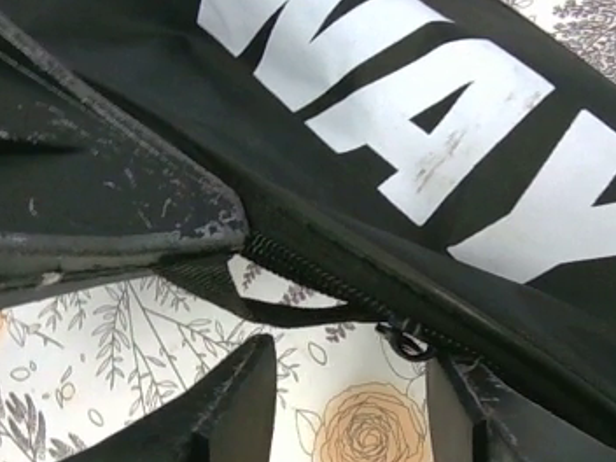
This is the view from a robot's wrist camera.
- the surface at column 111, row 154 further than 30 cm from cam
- Nope
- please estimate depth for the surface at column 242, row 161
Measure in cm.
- Roughly 15.7 cm.
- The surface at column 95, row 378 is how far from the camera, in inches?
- 10.4 in from the camera.
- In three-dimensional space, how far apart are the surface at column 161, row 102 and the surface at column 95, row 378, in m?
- About 0.124 m, straight-line.
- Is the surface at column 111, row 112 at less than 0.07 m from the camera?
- Nope
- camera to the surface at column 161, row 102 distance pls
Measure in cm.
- About 19.1 cm from the camera.
